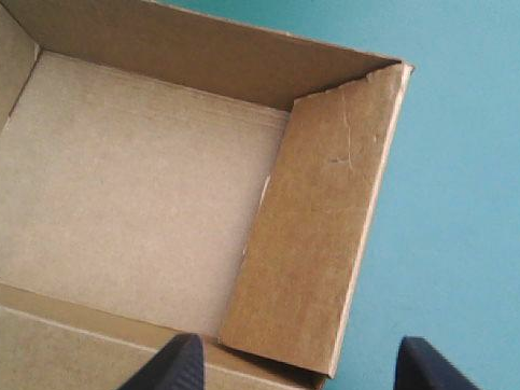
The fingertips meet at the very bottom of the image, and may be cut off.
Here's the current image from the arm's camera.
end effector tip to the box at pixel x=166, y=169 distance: 292 millimetres
